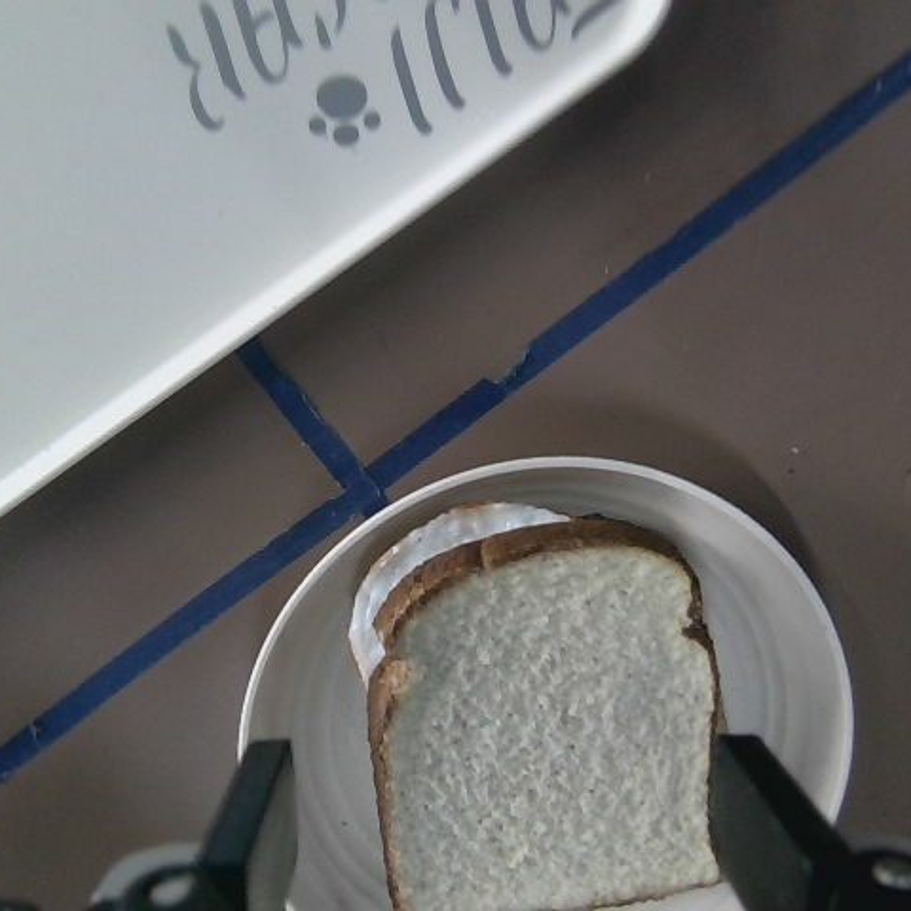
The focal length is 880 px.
Measure how far the bread at column 557, row 733 is from the gripper's fingertips.
A) 19 mm
B) 102 mm
C) 58 mm
D) 33 mm
B

